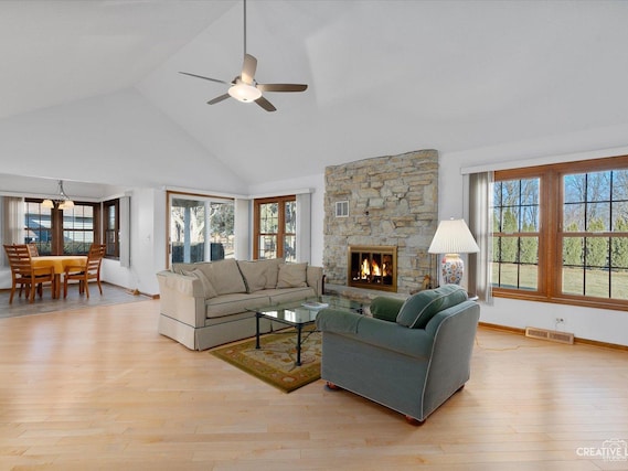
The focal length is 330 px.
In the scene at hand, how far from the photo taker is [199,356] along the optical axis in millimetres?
3266

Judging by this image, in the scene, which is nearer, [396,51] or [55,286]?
[396,51]

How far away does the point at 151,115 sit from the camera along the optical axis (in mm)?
5864

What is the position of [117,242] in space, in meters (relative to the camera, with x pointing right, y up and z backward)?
(-4.55, -0.15, -7.50)

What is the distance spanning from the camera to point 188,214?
6818 millimetres

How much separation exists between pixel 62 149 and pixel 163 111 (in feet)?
5.81

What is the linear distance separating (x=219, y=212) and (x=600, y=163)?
6.45m

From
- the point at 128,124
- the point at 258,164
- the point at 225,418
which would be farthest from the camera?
the point at 258,164

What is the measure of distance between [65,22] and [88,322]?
11.9ft

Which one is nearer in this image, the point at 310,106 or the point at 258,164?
the point at 310,106

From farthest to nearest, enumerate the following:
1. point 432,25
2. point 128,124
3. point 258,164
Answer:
1. point 258,164
2. point 128,124
3. point 432,25

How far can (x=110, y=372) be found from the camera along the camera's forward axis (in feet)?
9.44

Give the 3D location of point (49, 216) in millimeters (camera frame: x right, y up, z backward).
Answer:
(-6050, 431, -7362)

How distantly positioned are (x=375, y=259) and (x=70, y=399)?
4.20 m

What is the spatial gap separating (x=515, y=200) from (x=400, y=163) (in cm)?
163

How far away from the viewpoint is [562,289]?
4.00 metres

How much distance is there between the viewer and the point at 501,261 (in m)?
4.46

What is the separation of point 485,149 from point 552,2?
1906mm

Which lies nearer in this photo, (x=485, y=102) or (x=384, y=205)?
(x=485, y=102)

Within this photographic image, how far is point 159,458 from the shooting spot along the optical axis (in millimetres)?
1791

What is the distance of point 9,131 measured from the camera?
4.58m

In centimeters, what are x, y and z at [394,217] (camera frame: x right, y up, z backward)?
(125, 28, -509)

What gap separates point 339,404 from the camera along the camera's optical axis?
239cm
